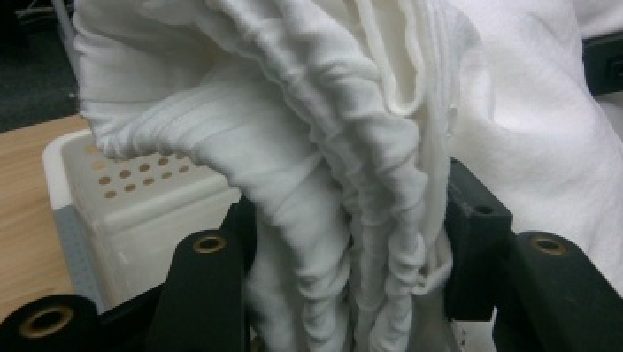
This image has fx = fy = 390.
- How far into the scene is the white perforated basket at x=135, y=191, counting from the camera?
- about 317 mm
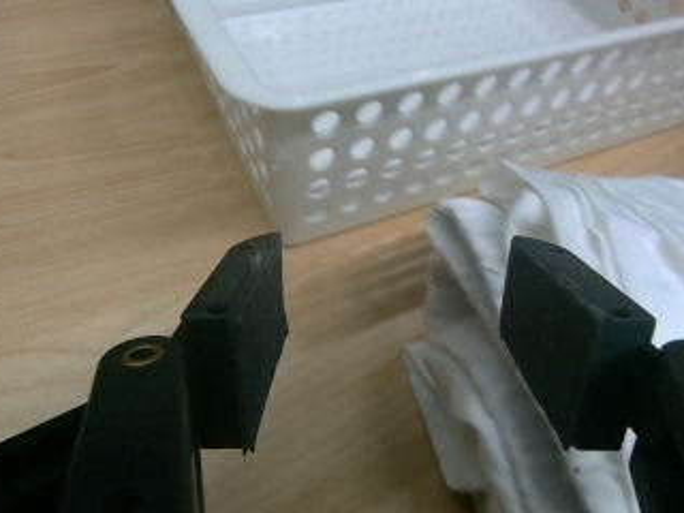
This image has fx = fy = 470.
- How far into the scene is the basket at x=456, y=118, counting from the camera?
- about 165 mm
